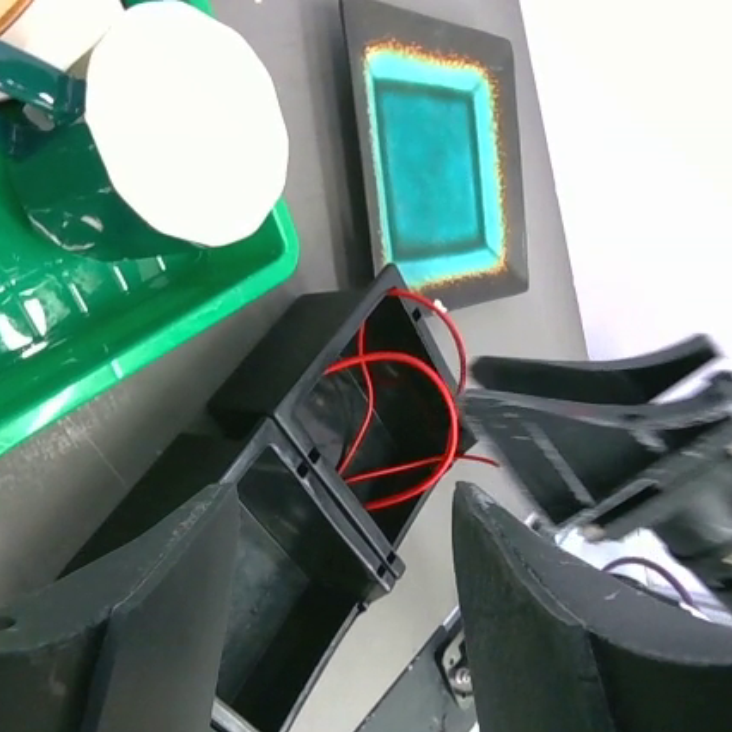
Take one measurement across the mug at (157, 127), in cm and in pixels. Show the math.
True size ≈ 11.1 cm
Edge pixels: (6, 154), (278, 107)
Apparent size = sqrt((278 - 6)^2 + (154 - 107)^2) = 276 px
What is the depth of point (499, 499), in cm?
62.1
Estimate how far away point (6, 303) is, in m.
0.304
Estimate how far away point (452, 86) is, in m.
0.514
